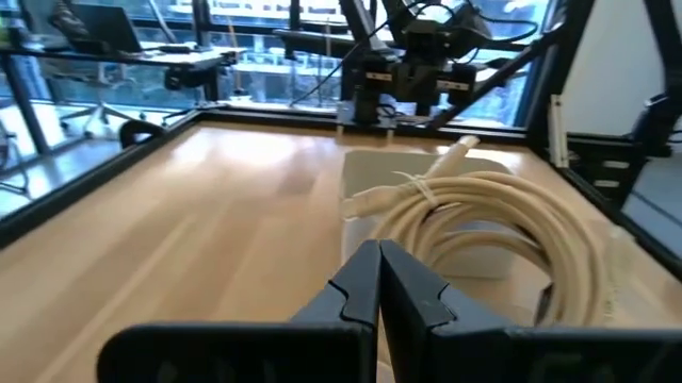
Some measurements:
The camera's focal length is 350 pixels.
Input: Determine whether the spot at column 36, row 135 or the spot at column 443, row 89 is closer to the camera.
Output: The spot at column 443, row 89
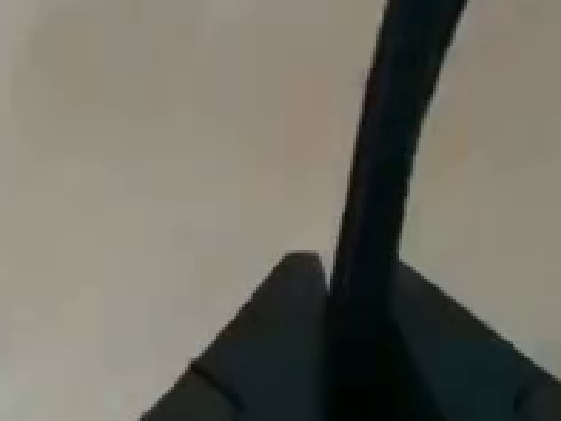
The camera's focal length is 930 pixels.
Input: Determine whether the spot at column 106, row 283 or the spot at column 371, row 320 is closer to the camera.
Output: The spot at column 371, row 320
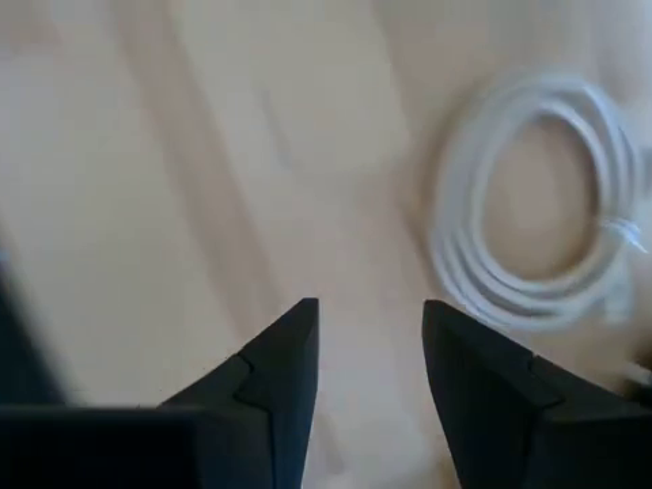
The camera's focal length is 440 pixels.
Input: Determine whether the spot at column 557, row 404 or the spot at column 167, row 34 is closer to the camera.
Output: The spot at column 557, row 404
